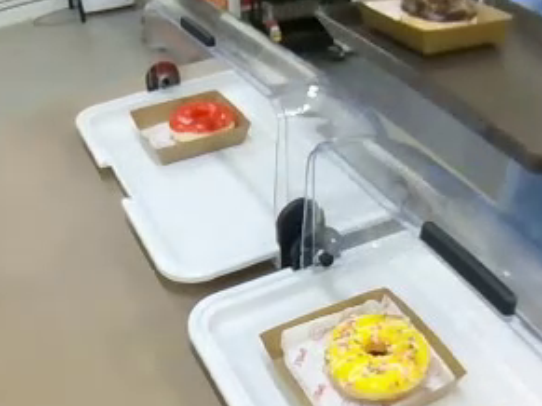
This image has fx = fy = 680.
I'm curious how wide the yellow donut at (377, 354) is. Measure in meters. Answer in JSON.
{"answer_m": 0.092}
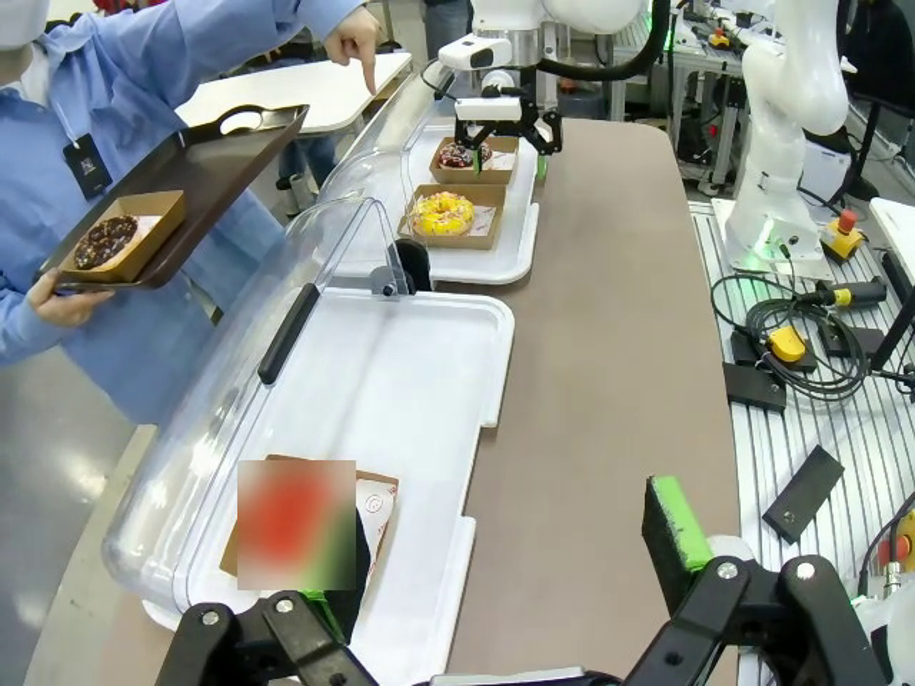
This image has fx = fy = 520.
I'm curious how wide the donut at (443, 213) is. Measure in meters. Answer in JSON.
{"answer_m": 0.092}
